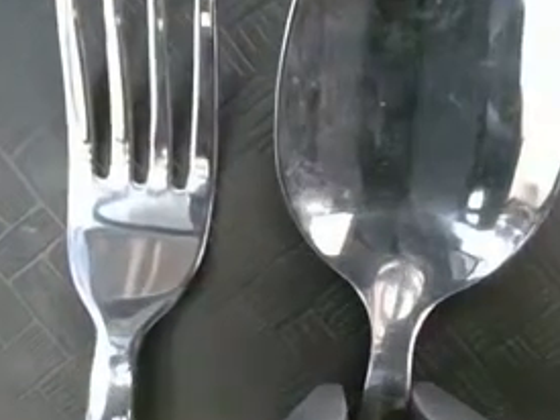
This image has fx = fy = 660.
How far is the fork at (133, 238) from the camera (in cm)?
11.1
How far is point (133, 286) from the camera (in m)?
0.107
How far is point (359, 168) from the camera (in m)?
0.092
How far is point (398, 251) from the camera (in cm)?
9.5
